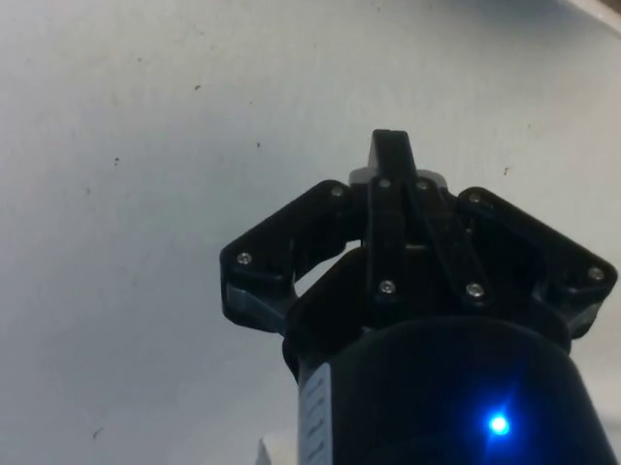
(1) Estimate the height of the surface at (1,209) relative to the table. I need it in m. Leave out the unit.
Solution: 0.000
